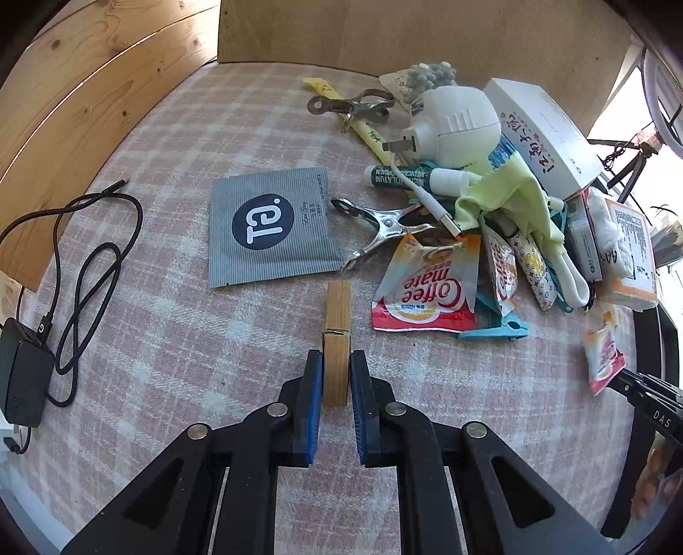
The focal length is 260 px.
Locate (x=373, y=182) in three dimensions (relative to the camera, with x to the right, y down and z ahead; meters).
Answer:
(0.022, -0.072, 0.166)

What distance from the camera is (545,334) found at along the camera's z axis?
0.149m

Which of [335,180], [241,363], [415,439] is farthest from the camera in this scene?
[335,180]

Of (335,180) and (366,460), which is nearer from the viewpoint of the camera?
(366,460)

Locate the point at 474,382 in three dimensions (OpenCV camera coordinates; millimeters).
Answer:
(78, 54, 133)

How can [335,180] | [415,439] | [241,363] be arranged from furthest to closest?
[335,180]
[241,363]
[415,439]

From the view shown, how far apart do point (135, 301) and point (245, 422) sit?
0.116m

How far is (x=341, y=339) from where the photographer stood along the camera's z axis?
11.8 centimetres

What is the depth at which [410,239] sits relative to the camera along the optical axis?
14.6 centimetres

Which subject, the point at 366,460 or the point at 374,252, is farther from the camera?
the point at 374,252

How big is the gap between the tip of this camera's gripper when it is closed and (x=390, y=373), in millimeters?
28

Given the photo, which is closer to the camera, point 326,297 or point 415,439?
point 415,439

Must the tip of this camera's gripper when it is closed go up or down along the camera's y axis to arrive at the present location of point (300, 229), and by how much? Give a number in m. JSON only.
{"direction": "up", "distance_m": 0.070}

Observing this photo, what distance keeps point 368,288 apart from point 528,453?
6.37 inches

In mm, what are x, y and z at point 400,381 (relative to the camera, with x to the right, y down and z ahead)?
(31, 48, 130)

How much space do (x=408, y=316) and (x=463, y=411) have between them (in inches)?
2.55

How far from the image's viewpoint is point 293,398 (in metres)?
0.086

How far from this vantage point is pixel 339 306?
0.126m

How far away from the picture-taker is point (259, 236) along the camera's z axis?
0.147 metres

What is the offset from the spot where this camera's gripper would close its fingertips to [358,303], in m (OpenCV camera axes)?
(0.010, -0.027, 0.012)

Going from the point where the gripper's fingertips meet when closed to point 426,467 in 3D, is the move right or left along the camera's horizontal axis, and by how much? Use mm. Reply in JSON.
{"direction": "right", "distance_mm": 21}

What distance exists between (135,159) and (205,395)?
0.694ft

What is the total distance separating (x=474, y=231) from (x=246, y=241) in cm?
13.9

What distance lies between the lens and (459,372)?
134mm

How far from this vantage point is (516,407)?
0.130 m

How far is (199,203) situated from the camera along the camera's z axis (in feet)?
0.498
